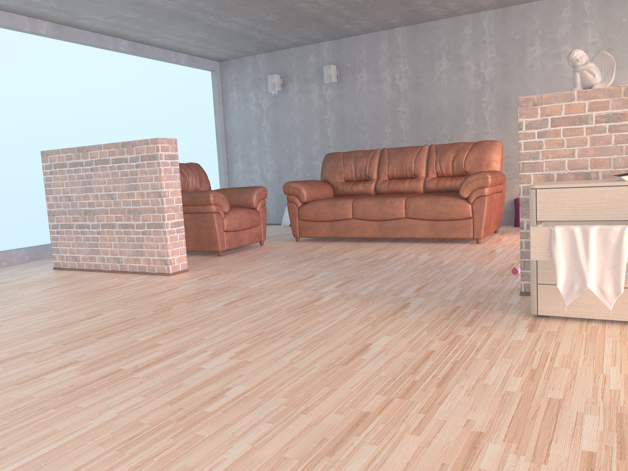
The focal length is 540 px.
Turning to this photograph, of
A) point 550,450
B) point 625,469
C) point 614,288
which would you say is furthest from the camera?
point 614,288

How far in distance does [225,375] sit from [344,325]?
74cm

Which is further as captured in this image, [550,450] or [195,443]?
[195,443]

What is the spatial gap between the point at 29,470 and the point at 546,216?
216 cm

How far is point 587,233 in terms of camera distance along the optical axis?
2148mm

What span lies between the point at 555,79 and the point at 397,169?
6.66 ft

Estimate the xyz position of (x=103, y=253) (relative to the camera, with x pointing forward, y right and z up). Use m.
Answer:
(4.55, -1.76, -0.15)

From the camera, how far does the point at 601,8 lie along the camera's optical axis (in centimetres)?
572

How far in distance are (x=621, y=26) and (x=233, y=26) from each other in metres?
4.19

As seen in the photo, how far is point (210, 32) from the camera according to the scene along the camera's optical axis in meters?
6.52

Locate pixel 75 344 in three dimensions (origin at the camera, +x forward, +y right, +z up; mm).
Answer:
(2521, -1107, -505)

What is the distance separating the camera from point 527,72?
615 centimetres

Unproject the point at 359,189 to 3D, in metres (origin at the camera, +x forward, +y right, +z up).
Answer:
(6.06, 0.50, 0.52)

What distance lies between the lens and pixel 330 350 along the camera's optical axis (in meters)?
2.22

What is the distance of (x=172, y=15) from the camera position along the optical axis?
226 inches

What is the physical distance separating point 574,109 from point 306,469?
226 cm

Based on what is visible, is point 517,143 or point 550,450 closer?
point 550,450

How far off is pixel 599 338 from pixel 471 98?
15.8 ft

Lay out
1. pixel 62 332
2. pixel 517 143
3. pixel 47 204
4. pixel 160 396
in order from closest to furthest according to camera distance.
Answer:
pixel 160 396
pixel 62 332
pixel 47 204
pixel 517 143

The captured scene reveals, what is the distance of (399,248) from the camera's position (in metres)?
4.98

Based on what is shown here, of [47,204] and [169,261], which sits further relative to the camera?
[47,204]

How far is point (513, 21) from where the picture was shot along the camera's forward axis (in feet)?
20.2

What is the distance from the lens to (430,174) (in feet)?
18.9
